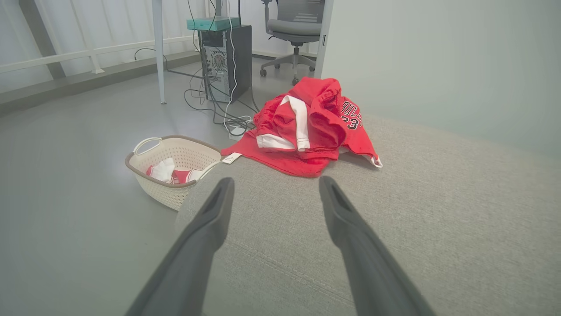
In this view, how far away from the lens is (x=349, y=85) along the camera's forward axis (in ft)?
2.794

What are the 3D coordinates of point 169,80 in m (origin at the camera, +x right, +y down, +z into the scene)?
(-1.053, -0.833, 2.031)

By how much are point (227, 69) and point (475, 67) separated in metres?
1.280

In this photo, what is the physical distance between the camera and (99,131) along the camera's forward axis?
46.99 inches

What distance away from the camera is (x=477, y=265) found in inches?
8.97

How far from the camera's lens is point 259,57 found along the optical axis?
3.125 metres

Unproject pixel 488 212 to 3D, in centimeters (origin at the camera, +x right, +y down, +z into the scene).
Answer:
(28.2, 6.0, 27.9)

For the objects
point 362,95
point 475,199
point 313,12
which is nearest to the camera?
point 475,199

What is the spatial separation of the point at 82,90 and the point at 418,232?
2.380 metres

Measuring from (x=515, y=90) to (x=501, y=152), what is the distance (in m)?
0.409

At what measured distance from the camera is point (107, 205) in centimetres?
76.4

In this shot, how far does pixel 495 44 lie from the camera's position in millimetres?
595

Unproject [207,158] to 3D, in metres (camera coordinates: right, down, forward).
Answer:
(-0.281, -0.036, 0.827)

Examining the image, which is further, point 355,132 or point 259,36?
point 259,36

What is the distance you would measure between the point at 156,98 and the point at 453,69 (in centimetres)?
179.0

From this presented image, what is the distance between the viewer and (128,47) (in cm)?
207.3

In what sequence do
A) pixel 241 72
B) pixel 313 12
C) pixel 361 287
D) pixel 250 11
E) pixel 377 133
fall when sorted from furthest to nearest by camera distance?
pixel 250 11, pixel 313 12, pixel 241 72, pixel 377 133, pixel 361 287

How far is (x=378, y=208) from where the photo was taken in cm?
28.6

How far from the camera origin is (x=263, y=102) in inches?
68.66

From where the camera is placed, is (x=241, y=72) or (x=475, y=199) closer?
(x=475, y=199)

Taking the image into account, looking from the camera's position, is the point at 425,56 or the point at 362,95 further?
the point at 362,95

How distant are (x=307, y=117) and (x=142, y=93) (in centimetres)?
186.3

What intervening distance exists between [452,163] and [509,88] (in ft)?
1.796
